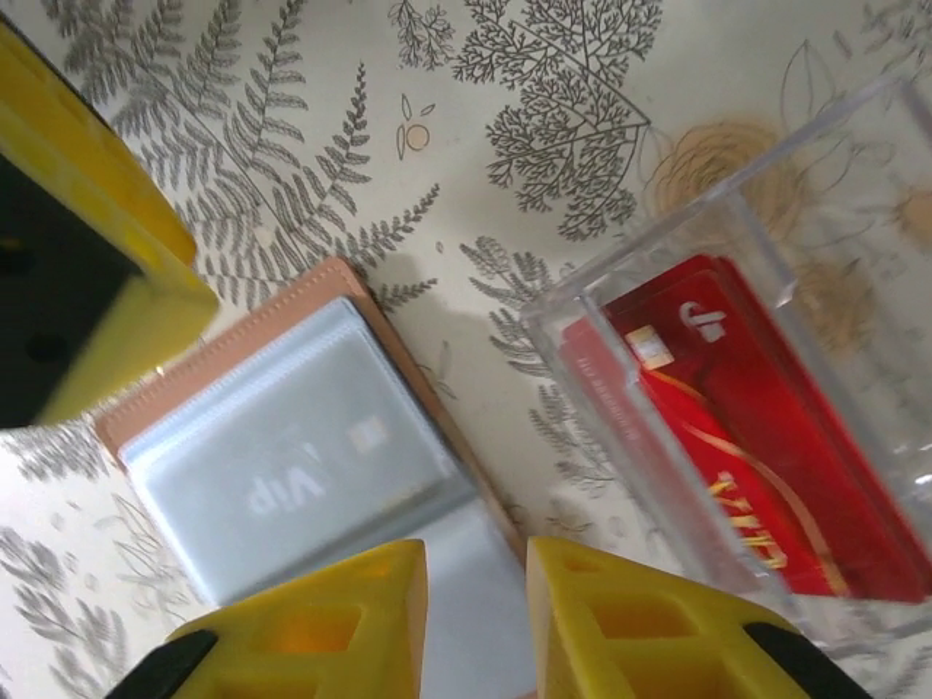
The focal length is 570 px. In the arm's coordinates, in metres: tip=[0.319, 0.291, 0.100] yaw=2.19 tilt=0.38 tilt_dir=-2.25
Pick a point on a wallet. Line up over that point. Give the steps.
Wallet: at (296, 447)
Going straight down, the gripper lands at: (501, 443)
Gap right in the picture ≈ -0.062 m
Gap up in the picture ≈ 0.000 m
Picture right, in the arm's axes = (cos(yaw), sin(yaw)) = (cos(2.19), sin(2.19)) = (-0.580, 0.814)
Picture up, in the arm's axes = (-sin(yaw), cos(yaw)) = (-0.814, -0.580)
Move = gap right × picture right + gap up × picture up = -0.062 × (-0.580, 0.814) + 0.000 × (-0.814, -0.580) = (0.036, -0.050) m
New position = tip + move = (0.319, 0.291) + (0.036, -0.050) = (0.355, 0.241) m
Distance to move = √(0.036² + (-0.050)²) = 0.062 m
Lined up before moving (within 0.02 m)? 0.062 ≥ 0.02, so no
